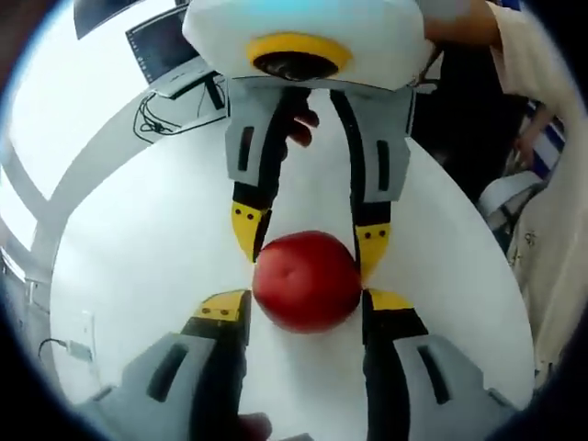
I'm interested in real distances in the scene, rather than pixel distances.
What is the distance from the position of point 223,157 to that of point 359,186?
22.6cm

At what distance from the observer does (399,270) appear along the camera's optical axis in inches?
5.36

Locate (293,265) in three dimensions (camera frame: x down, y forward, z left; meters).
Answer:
(0.032, 0.111, 0.004)

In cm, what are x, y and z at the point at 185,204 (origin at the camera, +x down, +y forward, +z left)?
(-0.8, 22.4, 15.1)

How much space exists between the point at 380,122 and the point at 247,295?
124 mm

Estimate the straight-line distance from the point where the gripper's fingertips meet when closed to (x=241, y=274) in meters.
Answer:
0.060

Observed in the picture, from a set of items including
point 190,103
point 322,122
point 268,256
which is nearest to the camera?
point 268,256

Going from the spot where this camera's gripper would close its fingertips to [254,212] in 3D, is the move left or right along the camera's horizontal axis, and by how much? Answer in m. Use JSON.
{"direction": "left", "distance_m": 0.028}

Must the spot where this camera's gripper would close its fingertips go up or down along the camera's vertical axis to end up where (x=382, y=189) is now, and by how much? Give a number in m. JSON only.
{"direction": "up", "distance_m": 0.063}

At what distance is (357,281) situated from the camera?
115mm

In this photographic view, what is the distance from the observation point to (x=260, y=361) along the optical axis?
11.2cm

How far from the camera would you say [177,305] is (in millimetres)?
146

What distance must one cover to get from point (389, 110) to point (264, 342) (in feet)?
0.563

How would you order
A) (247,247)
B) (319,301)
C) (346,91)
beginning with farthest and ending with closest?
(247,247) > (319,301) > (346,91)

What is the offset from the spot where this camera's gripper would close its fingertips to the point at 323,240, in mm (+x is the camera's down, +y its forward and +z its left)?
(-31, 2, -18)

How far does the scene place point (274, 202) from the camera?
199 mm

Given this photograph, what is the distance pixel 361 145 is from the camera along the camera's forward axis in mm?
94

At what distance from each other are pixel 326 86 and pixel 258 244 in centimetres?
11.8

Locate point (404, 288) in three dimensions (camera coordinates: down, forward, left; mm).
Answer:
(61, 127, -82)

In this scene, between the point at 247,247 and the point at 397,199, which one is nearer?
the point at 397,199

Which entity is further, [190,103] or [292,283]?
[190,103]

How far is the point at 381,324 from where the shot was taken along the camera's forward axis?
2.78 inches

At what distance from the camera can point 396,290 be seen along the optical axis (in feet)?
0.418

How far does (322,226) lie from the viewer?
17.3 centimetres

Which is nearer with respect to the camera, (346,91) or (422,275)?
(346,91)

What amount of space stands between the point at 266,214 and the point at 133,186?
36.9 cm

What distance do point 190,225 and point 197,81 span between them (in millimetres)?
277
